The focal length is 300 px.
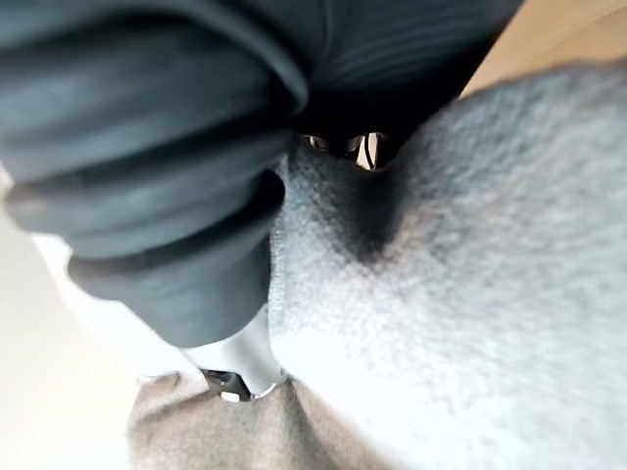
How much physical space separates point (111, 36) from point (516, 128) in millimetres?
67

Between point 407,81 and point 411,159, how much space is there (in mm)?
17

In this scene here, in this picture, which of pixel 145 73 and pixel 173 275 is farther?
pixel 173 275

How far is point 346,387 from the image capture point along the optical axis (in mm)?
79

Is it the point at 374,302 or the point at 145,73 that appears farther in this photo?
the point at 374,302

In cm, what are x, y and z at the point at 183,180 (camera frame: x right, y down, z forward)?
(-2.1, -1.1, 5.0)

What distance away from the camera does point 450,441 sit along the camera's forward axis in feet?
0.201

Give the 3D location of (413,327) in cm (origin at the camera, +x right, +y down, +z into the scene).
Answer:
(2.4, 1.8, 6.5)

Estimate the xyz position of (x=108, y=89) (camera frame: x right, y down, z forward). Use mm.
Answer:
(-27, -21, 40)

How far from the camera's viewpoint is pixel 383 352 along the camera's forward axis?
0.225ft

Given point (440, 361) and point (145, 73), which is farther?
point (440, 361)

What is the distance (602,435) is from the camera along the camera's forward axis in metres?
0.060

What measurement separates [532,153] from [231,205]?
0.191 feet

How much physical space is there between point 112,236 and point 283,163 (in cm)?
4.3

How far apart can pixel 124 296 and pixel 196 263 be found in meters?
0.018

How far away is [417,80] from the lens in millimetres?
64

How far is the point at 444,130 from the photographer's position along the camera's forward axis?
0.063m

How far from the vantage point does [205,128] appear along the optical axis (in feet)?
0.164

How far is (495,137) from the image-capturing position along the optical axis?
0.057m

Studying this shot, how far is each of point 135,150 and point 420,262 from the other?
0.194ft

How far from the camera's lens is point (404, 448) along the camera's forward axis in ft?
0.234
